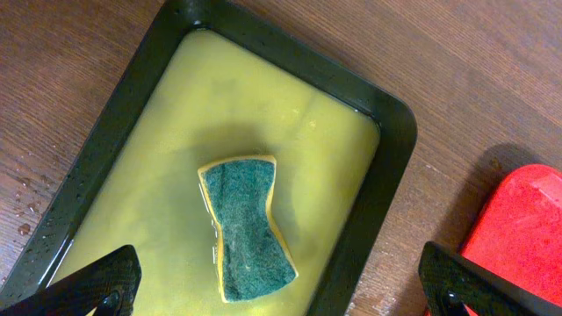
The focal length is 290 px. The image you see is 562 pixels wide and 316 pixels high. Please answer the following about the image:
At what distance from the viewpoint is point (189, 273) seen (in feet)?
0.668

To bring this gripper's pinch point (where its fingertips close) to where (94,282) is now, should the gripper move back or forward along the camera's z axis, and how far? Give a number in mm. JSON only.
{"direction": "back", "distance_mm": 22}

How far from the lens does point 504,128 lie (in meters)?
0.270

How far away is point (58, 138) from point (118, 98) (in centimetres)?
6.5

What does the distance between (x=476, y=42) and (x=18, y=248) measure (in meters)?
0.405

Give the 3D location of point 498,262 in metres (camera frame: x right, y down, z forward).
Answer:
(0.198, 0.095, 0.259)

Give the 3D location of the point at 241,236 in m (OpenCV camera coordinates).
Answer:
(-0.026, 0.050, 0.185)

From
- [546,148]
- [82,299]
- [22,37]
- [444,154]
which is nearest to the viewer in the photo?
[82,299]

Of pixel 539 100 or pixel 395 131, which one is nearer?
pixel 395 131

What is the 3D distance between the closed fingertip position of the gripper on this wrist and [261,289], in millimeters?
104

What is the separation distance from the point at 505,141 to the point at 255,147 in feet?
0.786

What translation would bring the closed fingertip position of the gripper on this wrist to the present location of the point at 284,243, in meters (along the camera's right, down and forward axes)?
(0.003, 0.026, 0.107)

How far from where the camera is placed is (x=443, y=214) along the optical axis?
0.826 ft

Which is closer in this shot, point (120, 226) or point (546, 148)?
point (120, 226)

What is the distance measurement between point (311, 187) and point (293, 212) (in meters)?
0.024

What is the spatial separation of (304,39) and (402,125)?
0.345 feet

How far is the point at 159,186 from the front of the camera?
201 mm

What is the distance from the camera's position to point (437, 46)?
259 millimetres

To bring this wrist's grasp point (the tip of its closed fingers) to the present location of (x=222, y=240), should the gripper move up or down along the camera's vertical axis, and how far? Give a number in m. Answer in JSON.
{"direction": "down", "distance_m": 0.020}

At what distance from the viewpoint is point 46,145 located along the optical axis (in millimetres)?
192

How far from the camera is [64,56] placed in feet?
0.647

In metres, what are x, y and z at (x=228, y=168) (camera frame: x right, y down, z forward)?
(-0.035, 0.006, 0.185)

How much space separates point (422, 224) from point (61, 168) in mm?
283

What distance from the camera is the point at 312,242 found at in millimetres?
223

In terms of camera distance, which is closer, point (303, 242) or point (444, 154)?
point (303, 242)

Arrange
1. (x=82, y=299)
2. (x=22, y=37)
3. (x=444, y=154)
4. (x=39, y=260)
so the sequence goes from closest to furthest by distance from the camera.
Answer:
(x=82, y=299) < (x=39, y=260) < (x=22, y=37) < (x=444, y=154)

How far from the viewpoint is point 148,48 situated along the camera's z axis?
6.91 inches
